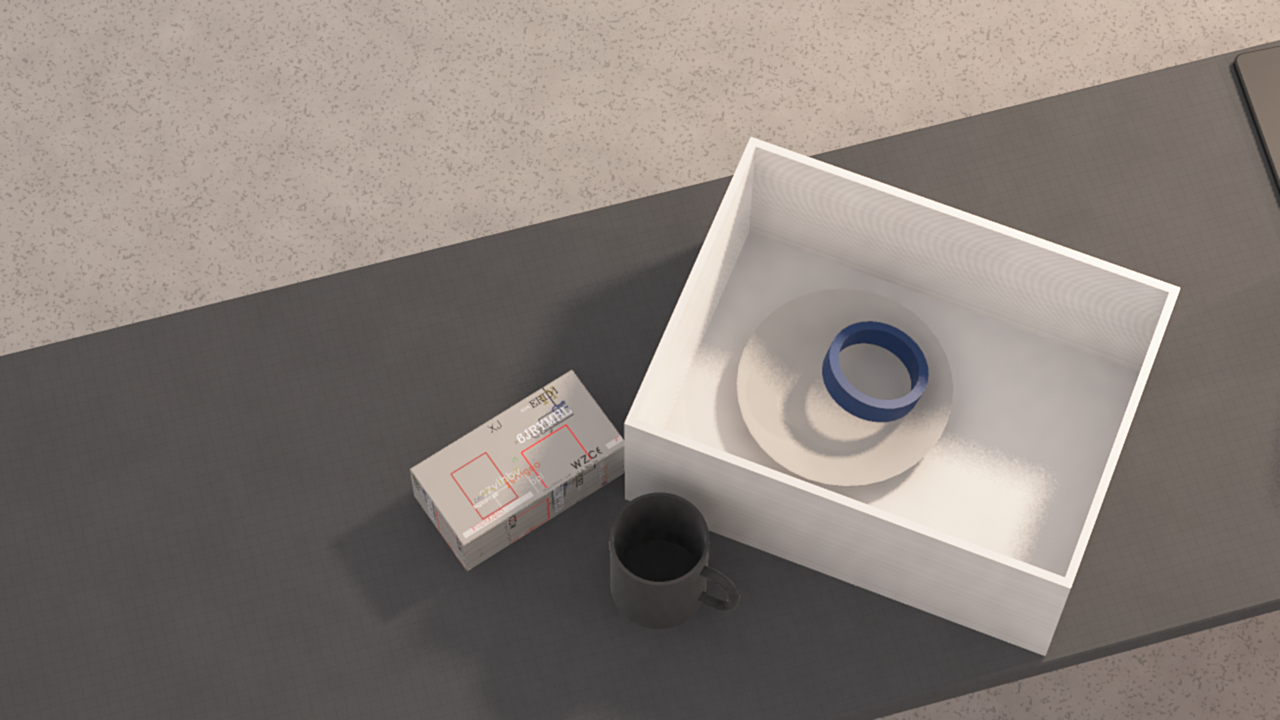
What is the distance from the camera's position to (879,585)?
268.3 cm

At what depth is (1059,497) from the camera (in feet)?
8.98

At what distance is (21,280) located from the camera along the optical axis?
3.58 m

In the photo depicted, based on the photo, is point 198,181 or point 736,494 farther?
point 198,181

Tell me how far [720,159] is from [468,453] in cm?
104.7

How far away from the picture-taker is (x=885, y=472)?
107.28 inches

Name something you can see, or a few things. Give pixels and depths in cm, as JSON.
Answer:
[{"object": "plate", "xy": [806, 407], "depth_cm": 277.0}]

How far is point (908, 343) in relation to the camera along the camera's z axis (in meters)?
2.76

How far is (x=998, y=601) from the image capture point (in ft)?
8.56

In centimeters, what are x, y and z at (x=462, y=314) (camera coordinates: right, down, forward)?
(-16.5, -4.2, 281.6)

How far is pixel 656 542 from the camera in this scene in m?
2.72

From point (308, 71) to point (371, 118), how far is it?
4.05 inches

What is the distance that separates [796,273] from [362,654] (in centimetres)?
54.1

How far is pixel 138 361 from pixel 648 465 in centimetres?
50.0

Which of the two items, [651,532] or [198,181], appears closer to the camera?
[651,532]

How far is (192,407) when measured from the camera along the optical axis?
2.78 meters

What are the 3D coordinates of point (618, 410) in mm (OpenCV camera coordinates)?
(-20, 46, 2776)

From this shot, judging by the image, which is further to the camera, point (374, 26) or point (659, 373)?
point (374, 26)
